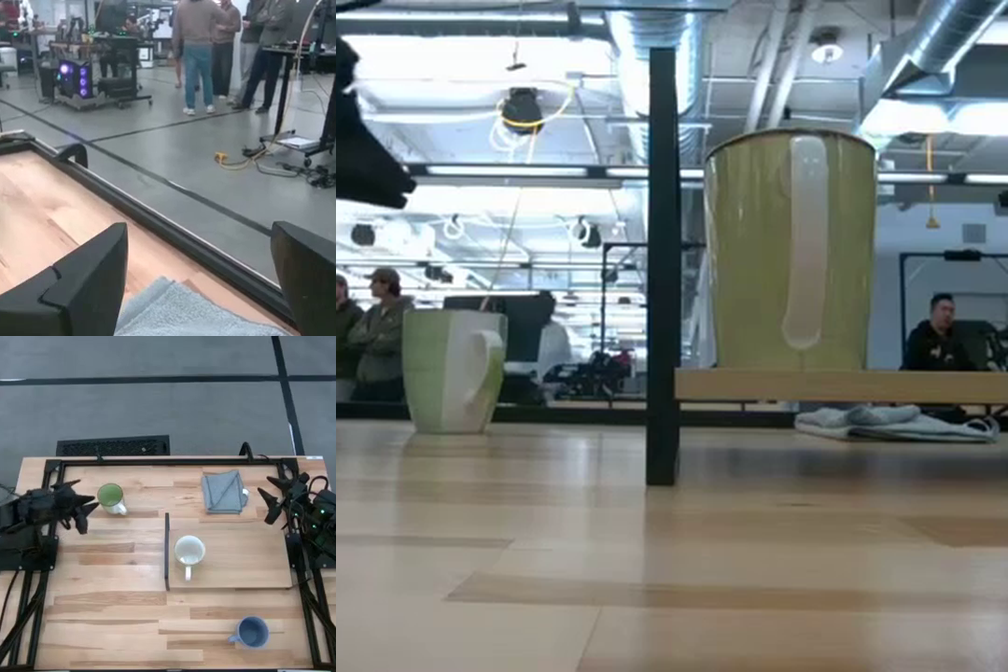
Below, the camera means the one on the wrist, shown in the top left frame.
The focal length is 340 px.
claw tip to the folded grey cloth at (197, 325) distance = 23.7 centimetres
